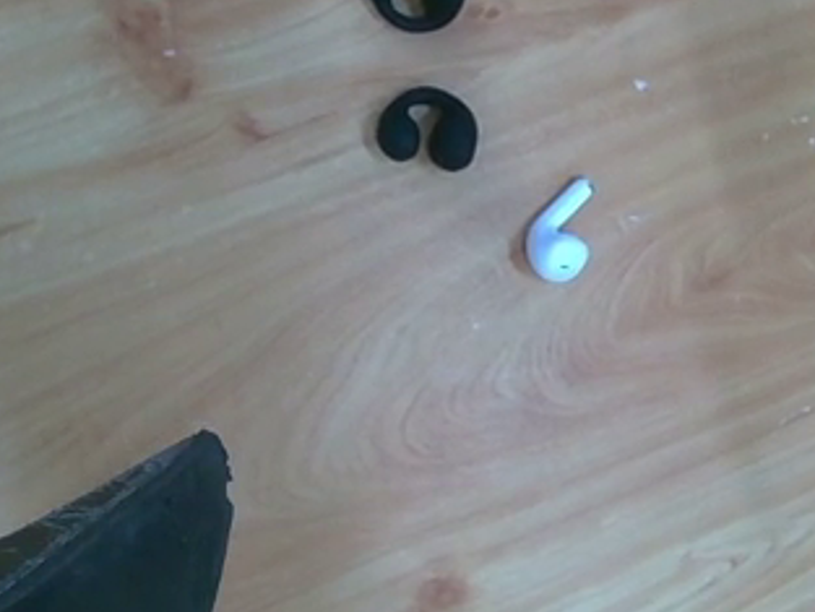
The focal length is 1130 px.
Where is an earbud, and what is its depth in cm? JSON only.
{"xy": [555, 248], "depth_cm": 32.4}
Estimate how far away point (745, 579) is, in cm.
37.3
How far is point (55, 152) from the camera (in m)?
0.275
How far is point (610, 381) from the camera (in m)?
0.345
